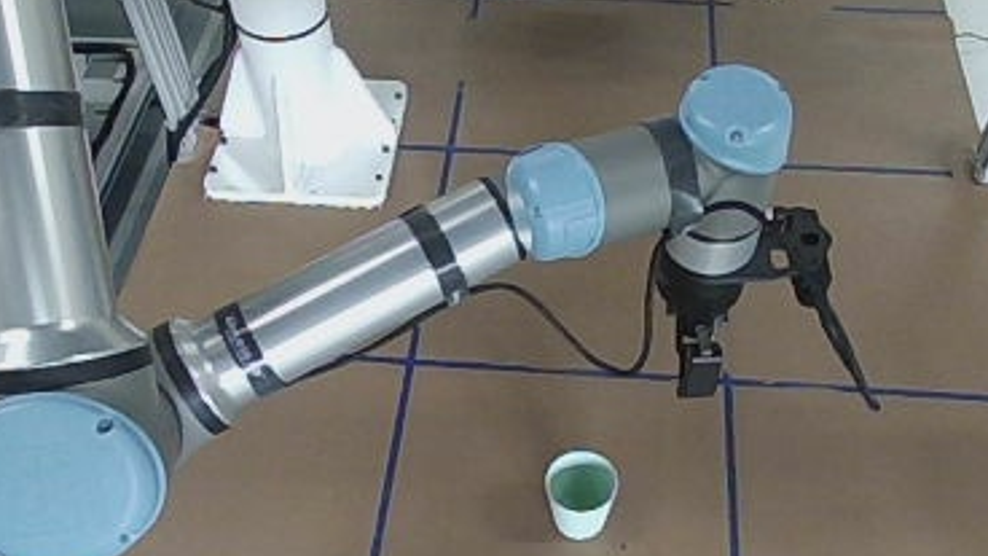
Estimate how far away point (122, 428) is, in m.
0.58
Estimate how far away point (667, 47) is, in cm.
163.4
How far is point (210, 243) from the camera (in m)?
1.37
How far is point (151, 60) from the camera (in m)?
1.34
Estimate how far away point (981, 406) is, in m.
1.22
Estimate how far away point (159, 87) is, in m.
1.39
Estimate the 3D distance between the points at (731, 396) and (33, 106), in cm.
85.9
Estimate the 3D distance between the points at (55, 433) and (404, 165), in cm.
96.2
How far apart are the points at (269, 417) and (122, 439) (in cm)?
62.7
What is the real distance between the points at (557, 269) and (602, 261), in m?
0.06
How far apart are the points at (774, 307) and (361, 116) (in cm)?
65.0
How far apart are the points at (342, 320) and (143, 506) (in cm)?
22.4
